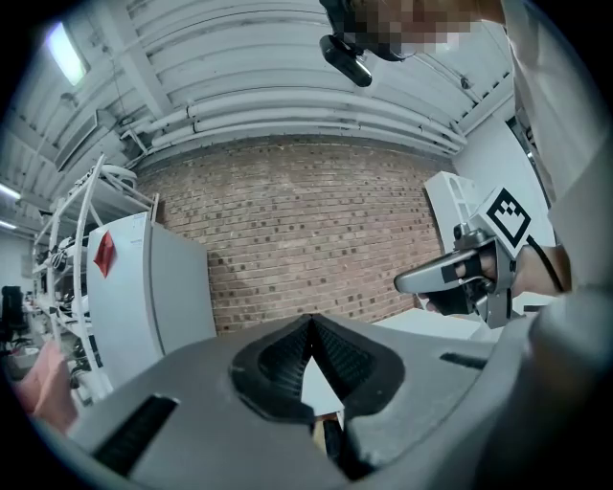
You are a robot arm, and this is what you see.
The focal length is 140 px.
The estimated depth of the point at (328, 112) from the camera is 40in.
In camera coordinates, the point at (245, 117) has a depth of 36in.
From the look of it, the point at (319, 159) is 48in from the camera.
The photo places the point at (378, 174) at a depth of 50in.
The range from the camera to the point at (255, 195) is 42in.
Of the point at (301, 165) and the point at (410, 157), the one sitting further away is the point at (410, 157).
Measured point to point, the point at (319, 159) and the point at (255, 195) are 26in apart.
The direct distance between the point at (410, 157) and the point at (378, 174) works out to 28in.
